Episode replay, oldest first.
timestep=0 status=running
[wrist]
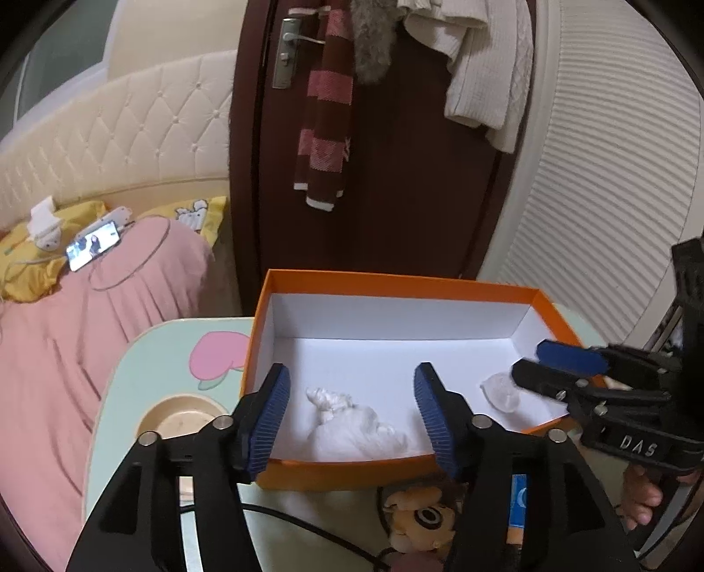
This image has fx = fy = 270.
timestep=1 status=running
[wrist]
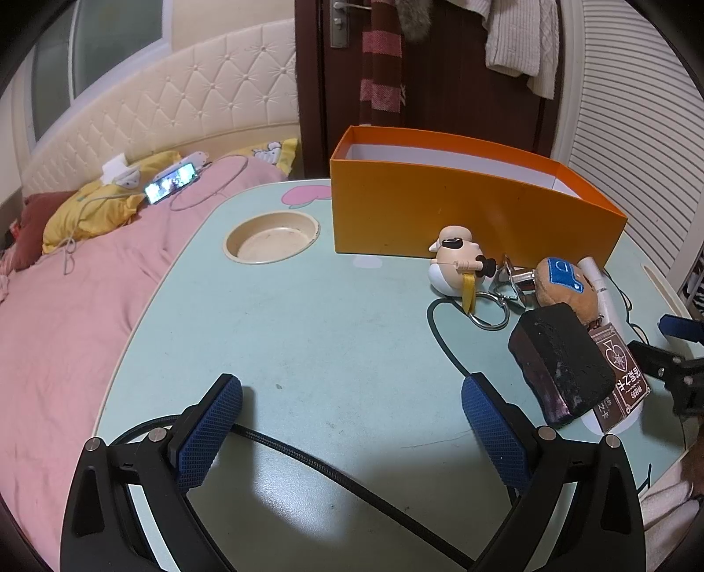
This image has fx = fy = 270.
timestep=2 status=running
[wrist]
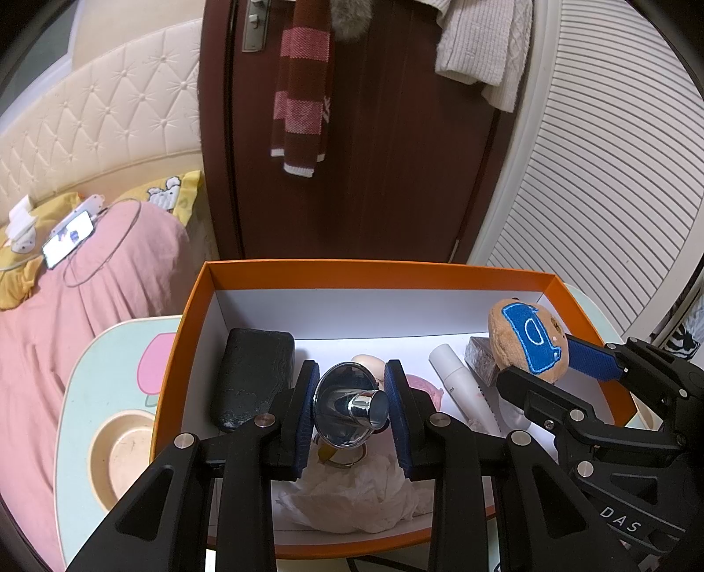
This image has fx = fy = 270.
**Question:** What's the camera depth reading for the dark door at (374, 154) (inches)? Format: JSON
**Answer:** {"answer_in": 23.1}

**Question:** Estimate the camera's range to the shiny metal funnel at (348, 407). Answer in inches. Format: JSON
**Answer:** {"answer_in": 3.5}

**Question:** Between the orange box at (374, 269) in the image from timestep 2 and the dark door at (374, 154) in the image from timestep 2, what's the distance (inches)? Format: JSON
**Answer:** {"answer_in": 22.0}

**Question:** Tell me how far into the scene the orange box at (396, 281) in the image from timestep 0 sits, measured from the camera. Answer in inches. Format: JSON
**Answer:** {"answer_in": 7.4}

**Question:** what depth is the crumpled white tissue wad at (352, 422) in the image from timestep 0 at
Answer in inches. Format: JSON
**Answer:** {"answer_in": 5.2}

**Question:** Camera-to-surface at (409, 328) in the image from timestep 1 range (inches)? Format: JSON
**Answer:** {"answer_in": 5.5}

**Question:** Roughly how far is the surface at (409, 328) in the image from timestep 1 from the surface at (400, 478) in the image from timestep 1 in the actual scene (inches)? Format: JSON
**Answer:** {"answer_in": 3.0}

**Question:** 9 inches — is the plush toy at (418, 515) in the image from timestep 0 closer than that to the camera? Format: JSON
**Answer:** {"answer": true}

